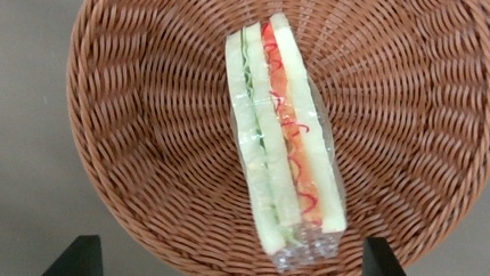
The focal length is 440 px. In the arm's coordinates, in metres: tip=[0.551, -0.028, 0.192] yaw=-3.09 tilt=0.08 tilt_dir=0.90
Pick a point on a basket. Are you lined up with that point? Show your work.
Basket: at (130, 50)
Where the gripper would land: (254, 157)
Gap right in the image ≈ -0.094 m
Gap up in the image ≈ 0.054 m
Image right, in the arm's axes = (cos(yaw), sin(yaw)) = (cos(-3.09), sin(-3.09)) = (-0.999, -0.052)
Image up, in the arm's axes = (-sin(yaw), cos(yaw)) = (0.052, -0.999)
Move = gap right * image right + gap up * image up = -0.094 * (-0.999, -0.052) + 0.054 * (0.052, -0.999) = (0.097, -0.049) m
Goal = tip + move = (0.551, -0.028) + (0.097, -0.049) = (0.648, -0.077) m
Distance to move = sqrt(0.097^2 + (-0.049)^2) = 0.109 m
Lined up (within 0.02 m)? 0.109 >= 0.02, so no
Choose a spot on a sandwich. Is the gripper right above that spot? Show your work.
Sandwich: at (283, 143)
Where the gripper would land: (254, 157)
Gap right in the image ≈ 0.016 m
Gap up in the image ≈ 0.007 m
Image right, in the arm's axes = (cos(yaw), sin(yaw)) = (cos(-3.09), sin(-3.09)) = (-0.999, -0.052)
Image up, in the arm's axes = (-sin(yaw), cos(yaw)) = (0.052, -0.999)
Move = gap right * image right + gap up * image up = 0.016 * (-0.999, -0.052) + 0.007 * (0.052, -0.999) = (-0.016, -0.008) m
Goal = tip + move = (0.551, -0.028) + (-0.016, -0.008) = (0.535, -0.036) m
Distance to move = sqrt((-0.016)^2 + (-0.008)^2) = 0.018 m
Lined up (within 0.02 m)? 0.018 < 0.02, so yes
